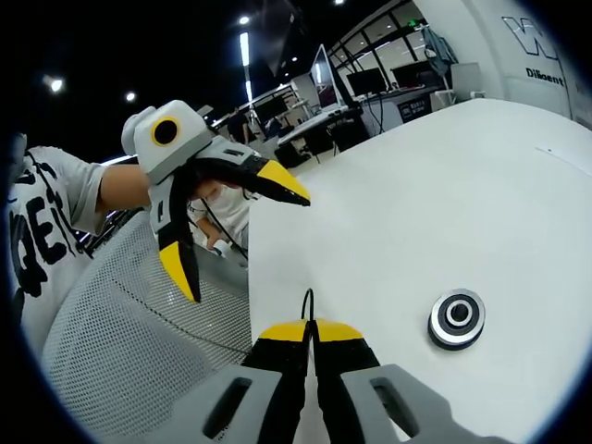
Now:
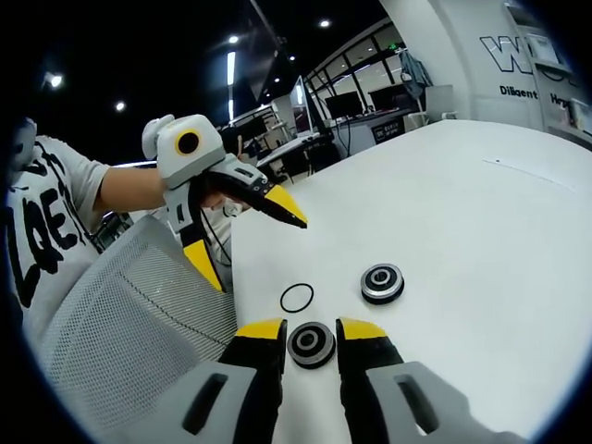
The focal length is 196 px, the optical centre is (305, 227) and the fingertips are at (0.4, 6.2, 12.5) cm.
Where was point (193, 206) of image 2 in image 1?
[176, 202]
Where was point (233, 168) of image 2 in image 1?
[221, 151]
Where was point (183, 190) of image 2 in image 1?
[167, 184]
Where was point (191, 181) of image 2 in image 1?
[175, 173]
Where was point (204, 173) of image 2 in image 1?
[191, 161]
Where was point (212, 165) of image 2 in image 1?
[197, 151]
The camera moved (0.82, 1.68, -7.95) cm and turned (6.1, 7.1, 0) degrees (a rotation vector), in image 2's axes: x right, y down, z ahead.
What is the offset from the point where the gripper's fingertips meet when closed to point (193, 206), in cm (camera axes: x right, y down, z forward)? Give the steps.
In image 1: (176, 202)
Lens distortion: too large to triangulate
Estimated depth ≈ 17.4 cm
Right of the camera ≈ -11.2 cm
Down from the camera ≈ -2.1 cm
Offset = (right, down, depth) - fingertips = (-11.2, -2.1, 17.4) - (0.4, 6.2, 12.5) = (-11.6, -8.3, 4.9) cm
Between the fingers? no
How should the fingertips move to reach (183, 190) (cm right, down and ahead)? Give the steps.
In image 1: (167, 184)
Lens distortion: too large to triangulate
Estimated depth ≈ 17.6 cm
Right of the camera ≈ -12.8 cm
Down from the camera ≈ -3.9 cm
Offset = (right, down, depth) - fingertips = (-12.8, -3.9, 17.6) - (0.4, 6.2, 12.5) = (-13.2, -10.1, 5.1) cm
Between the fingers? no
